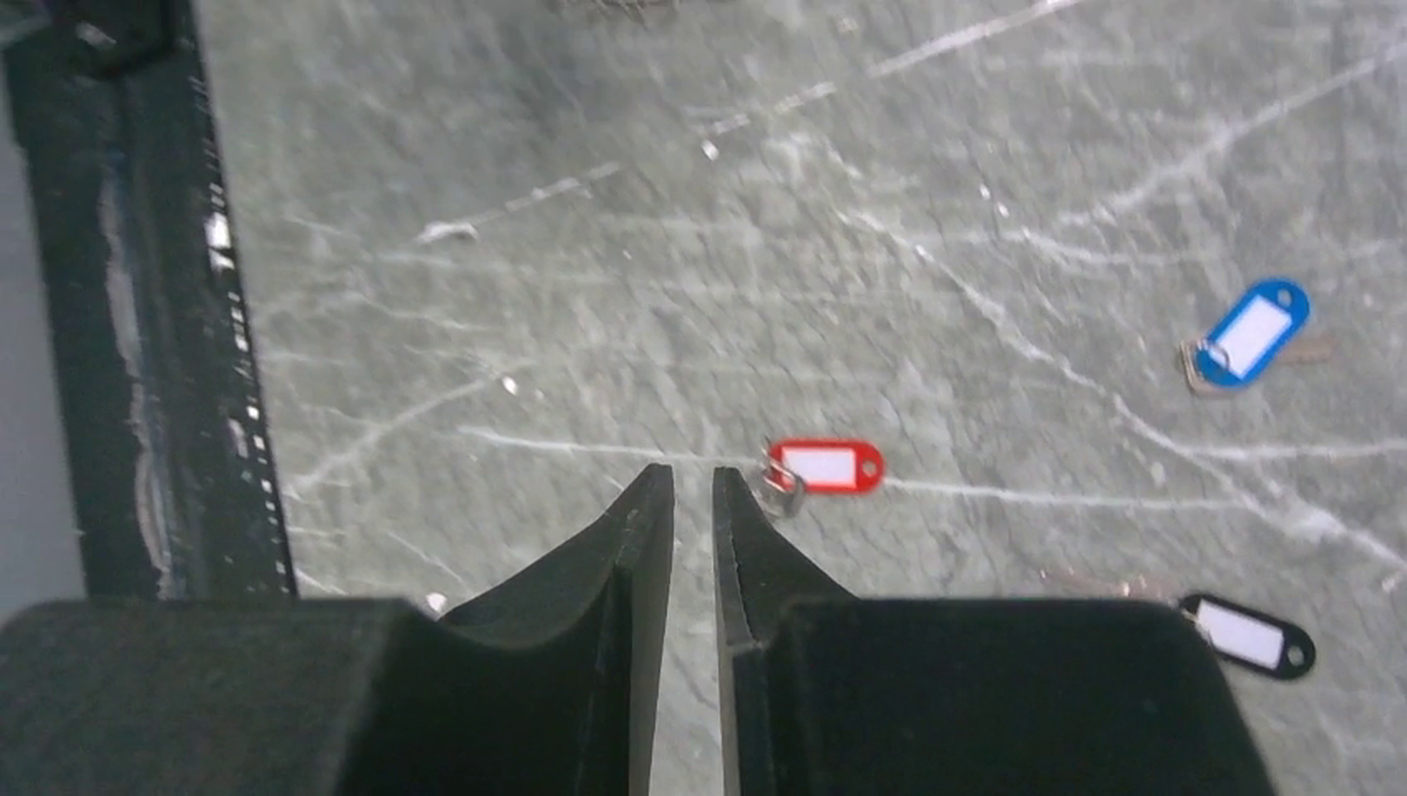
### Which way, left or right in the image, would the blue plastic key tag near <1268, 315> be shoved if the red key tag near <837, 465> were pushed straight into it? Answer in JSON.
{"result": "right"}

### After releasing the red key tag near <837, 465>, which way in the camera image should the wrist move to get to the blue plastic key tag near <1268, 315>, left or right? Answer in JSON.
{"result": "right"}

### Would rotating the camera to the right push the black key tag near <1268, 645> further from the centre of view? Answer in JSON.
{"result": "no"}

